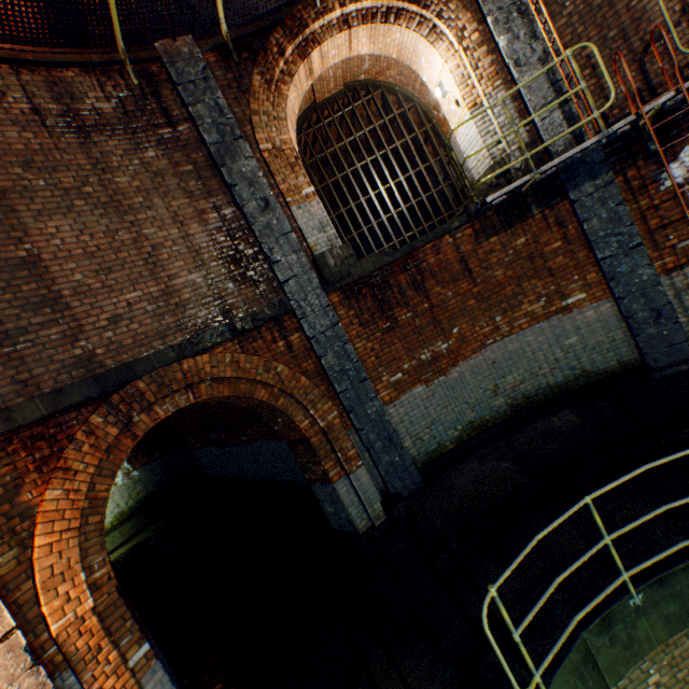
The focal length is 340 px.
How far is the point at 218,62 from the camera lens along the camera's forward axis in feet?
21.2

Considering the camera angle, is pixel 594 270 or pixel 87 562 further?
pixel 594 270

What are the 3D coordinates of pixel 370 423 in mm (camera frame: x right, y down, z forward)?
(500, 1501, 6535)

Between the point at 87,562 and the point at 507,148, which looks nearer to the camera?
the point at 87,562

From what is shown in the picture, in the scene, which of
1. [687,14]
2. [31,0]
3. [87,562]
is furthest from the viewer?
[687,14]

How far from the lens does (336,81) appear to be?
345 inches

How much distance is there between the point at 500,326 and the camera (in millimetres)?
6996

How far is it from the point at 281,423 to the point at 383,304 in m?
3.08

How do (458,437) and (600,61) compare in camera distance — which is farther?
(458,437)

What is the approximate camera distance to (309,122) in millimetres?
9352

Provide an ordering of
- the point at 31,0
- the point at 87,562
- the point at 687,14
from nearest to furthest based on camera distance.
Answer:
the point at 87,562
the point at 31,0
the point at 687,14

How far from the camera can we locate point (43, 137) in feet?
16.7

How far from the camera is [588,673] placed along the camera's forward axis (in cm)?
355

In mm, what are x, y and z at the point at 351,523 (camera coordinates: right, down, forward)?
(132, 3390, 6516)

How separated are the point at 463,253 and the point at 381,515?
210 inches

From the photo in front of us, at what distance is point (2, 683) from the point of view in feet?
10.3

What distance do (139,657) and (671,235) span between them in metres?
9.99

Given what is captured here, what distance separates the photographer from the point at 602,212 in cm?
606

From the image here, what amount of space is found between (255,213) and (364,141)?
8372 millimetres

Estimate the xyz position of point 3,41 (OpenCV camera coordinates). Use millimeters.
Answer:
(-4887, -4347, 4941)

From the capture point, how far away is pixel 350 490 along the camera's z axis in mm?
6480

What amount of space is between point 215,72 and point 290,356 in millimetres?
5487

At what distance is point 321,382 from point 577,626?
4665 mm
